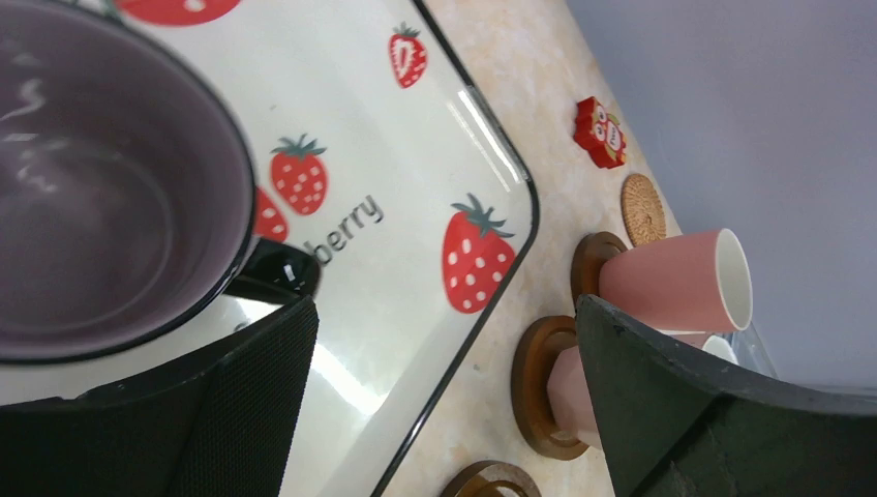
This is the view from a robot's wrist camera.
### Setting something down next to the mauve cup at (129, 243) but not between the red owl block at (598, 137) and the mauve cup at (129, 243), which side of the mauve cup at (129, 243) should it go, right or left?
Left.

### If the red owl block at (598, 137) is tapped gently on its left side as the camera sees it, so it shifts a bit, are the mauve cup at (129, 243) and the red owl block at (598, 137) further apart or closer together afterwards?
Further apart.

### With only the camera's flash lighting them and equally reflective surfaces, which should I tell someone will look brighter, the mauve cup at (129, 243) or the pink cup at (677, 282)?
The mauve cup.

